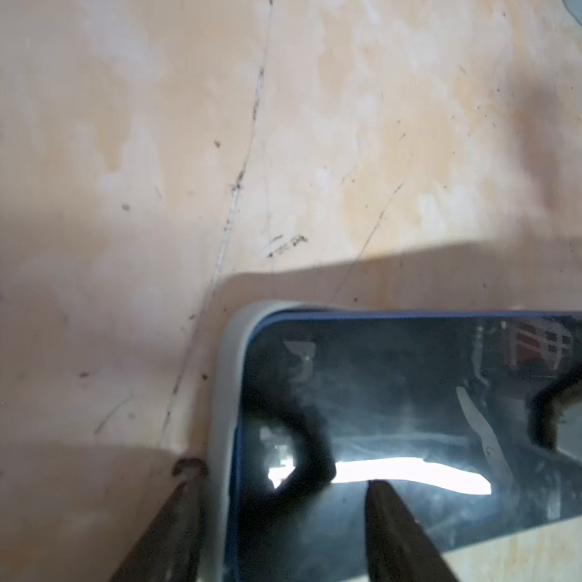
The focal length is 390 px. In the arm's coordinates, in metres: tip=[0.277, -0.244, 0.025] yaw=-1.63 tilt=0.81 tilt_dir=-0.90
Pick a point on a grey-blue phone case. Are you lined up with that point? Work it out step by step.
Grey-blue phone case: pixel (224, 397)
Where the gripper would land if lowered straight down: (274, 503)
Offset right in the picture ≈ -0.010 m
Offset up in the picture ≈ 0.024 m
Picture right, in the arm's axes = (cos(yaw), sin(yaw)) = (cos(-1.63), sin(-1.63)) = (-0.059, -0.998)
Picture up, in the arm's axes = (-sin(yaw), cos(yaw)) = (0.998, -0.059)
Move = offset right · picture right + offset up · picture up = -0.010 · (-0.059, -0.998) + 0.024 · (0.998, -0.059) = (0.025, 0.009) m
New position = tip + move = (0.277, -0.244) + (0.025, 0.009) = (0.302, -0.235) m
Length of the move = √(0.025² + 0.009²) = 0.027 m
Lined up (within 0.02 m)? 0.027 ≥ 0.02, so no
